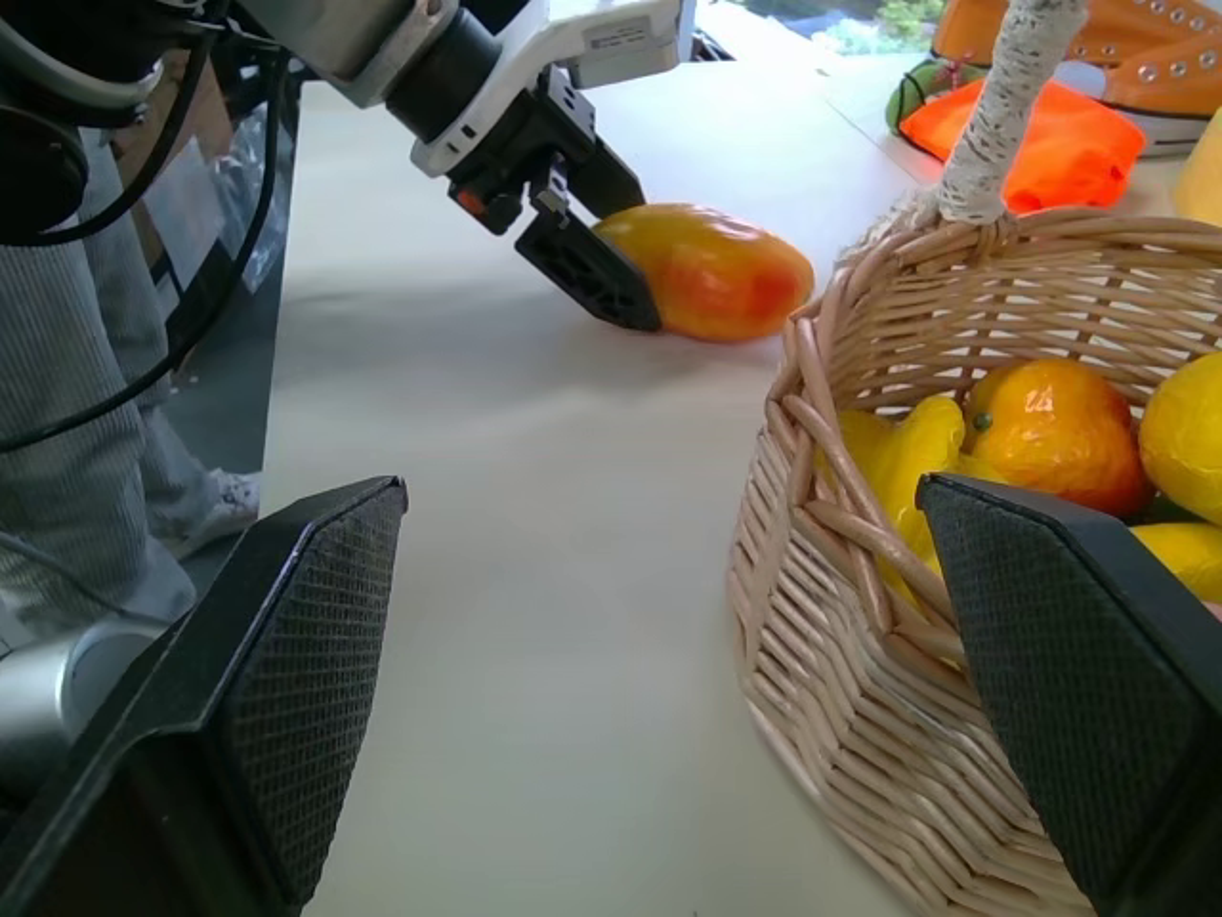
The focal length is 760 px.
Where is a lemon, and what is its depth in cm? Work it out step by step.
Location: (1180, 425)
Edge pixels: (1180, 369), (1180, 505)
Apparent size = 505 − 369 = 136 px
Real size ≈ 4.2 cm
Distance from the camera = focal length × real size ÷ apparent size = 760 × 4.2 ÷ 136 = 23.5 cm
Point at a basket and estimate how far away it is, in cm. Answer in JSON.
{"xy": [961, 287], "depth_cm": 24.6}
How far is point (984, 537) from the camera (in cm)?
8.7
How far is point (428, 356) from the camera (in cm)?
34.5
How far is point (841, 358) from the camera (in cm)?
23.4
